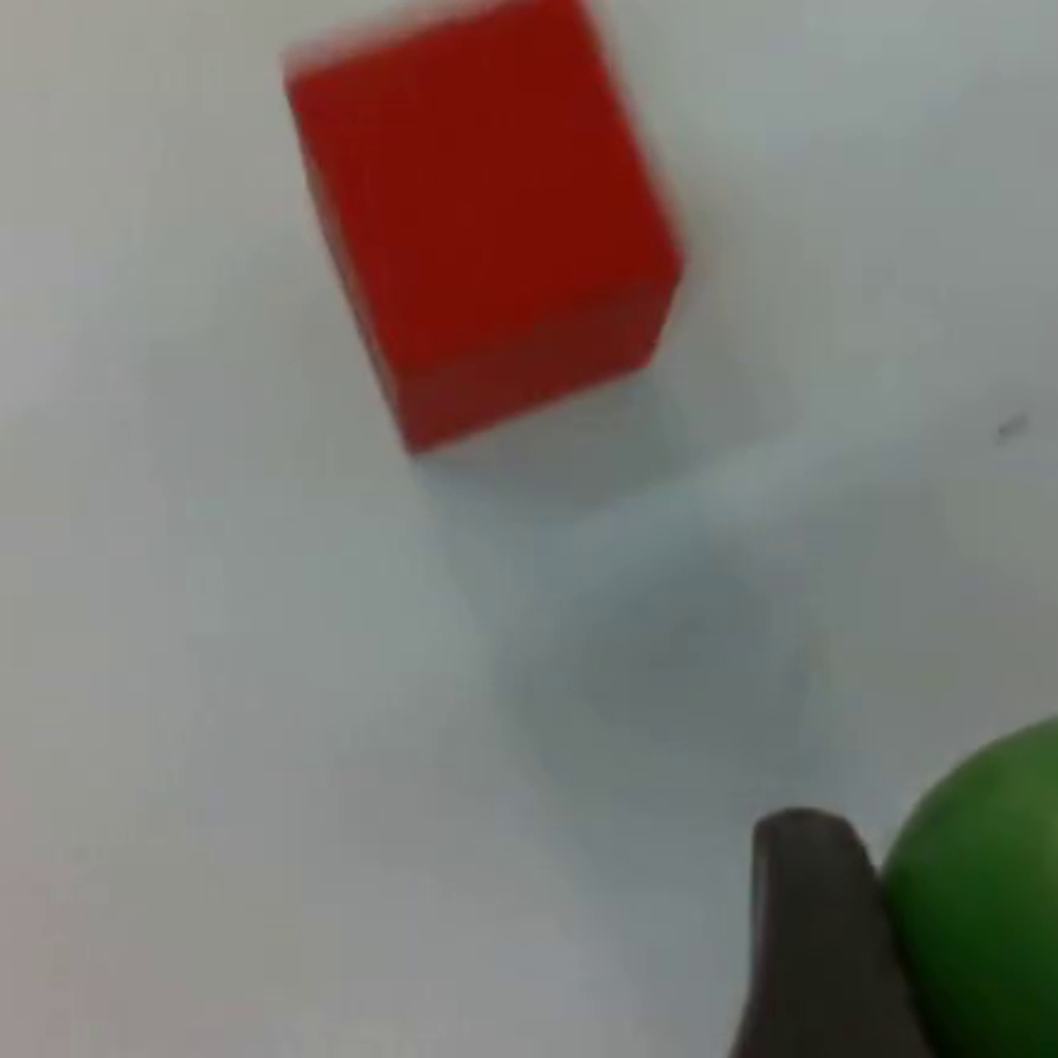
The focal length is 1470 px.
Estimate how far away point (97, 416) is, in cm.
23.5
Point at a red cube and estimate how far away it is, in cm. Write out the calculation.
Position in the image: (506, 250)
Endpoints: (338, 263), (639, 149)
Span in pixels = √((639 - 338)² + (263 - 149)²) = 322 px
Actual span ≈ 4.3 cm
Depth = focal length · actual span / span in pixels = 1470 · 4.3 / 322 = 19.6 cm
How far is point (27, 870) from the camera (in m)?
0.226
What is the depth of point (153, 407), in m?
0.236
